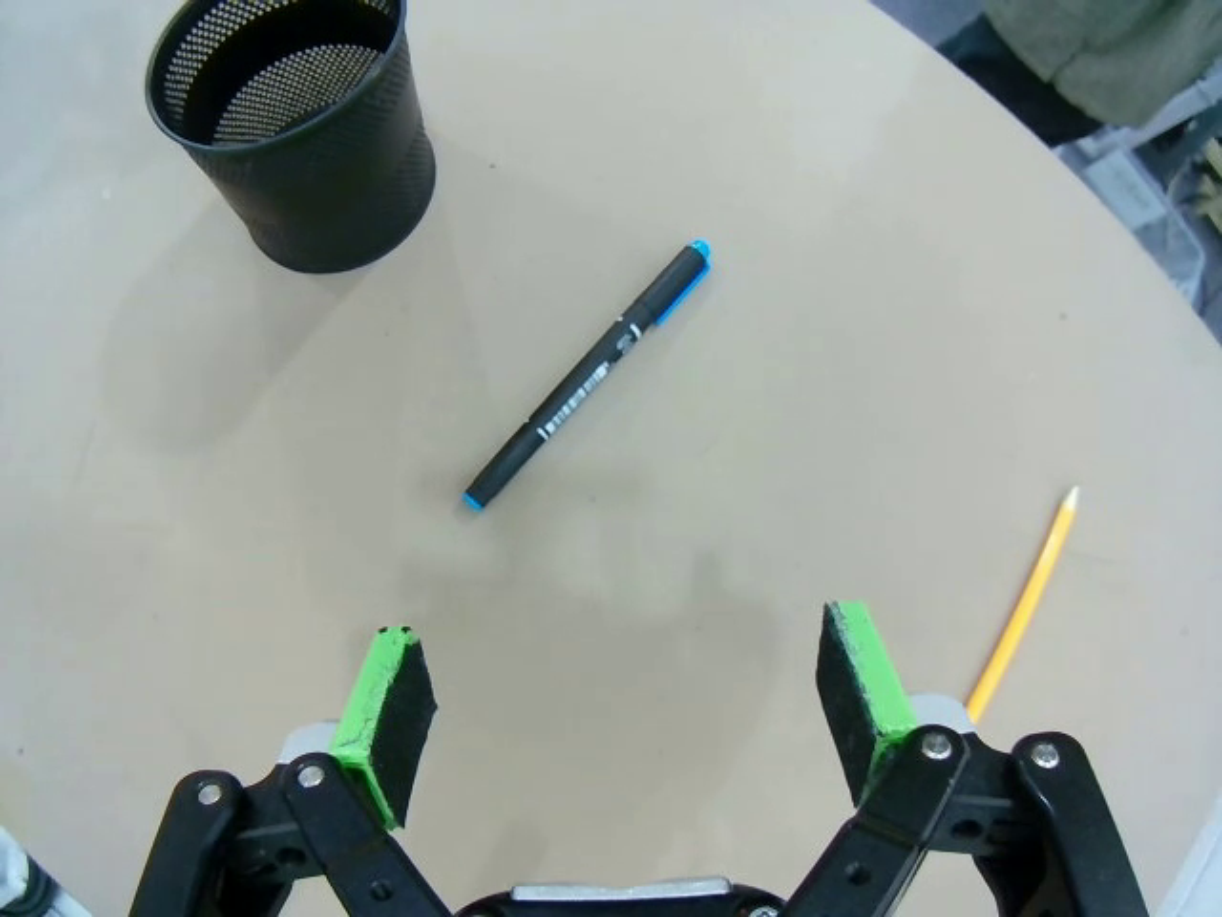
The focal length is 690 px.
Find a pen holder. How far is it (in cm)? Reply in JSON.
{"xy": [287, 96], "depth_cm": 22.1}
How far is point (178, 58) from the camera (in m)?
0.156
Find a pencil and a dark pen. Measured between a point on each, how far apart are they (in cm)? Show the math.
Pencil: pixel (1066, 511), depth ≈ 27.3 cm
Dark pen: pixel (684, 272), depth ≈ 25.2 cm
Gap in the image plane ≈ 20.5 cm
Depth gap = 27.3 - 25.2 = 2.1 cm
Straight-line distance = √(gap in the image plane² + depth gap²) = √(20.5² + 2.1²) = 20.6 cm
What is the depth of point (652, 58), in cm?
27.0
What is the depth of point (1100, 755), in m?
0.273
